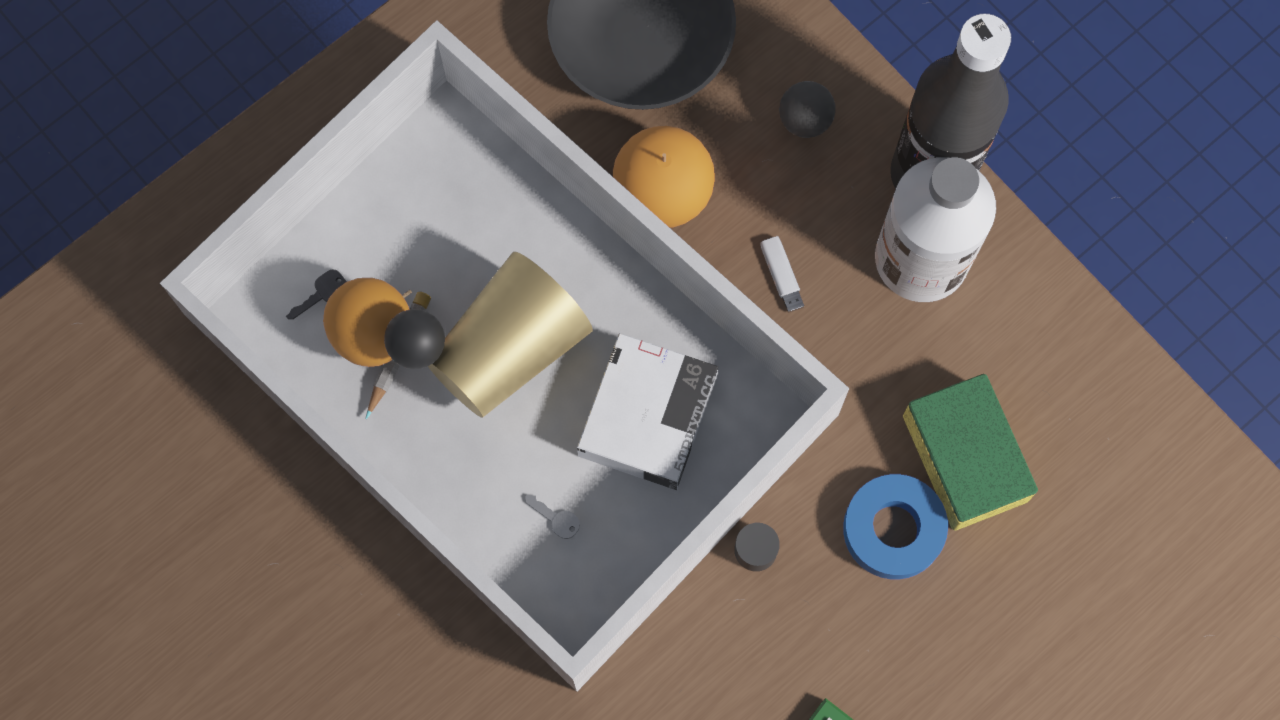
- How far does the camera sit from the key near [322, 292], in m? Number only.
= 1.41
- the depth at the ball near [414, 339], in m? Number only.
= 1.31
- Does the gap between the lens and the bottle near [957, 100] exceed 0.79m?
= yes
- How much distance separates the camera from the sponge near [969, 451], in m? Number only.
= 1.35
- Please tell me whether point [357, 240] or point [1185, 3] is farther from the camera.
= point [1185, 3]
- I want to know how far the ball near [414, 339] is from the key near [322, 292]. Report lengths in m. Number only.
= 0.13
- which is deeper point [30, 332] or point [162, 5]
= point [162, 5]
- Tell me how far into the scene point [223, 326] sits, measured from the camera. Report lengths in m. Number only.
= 1.33
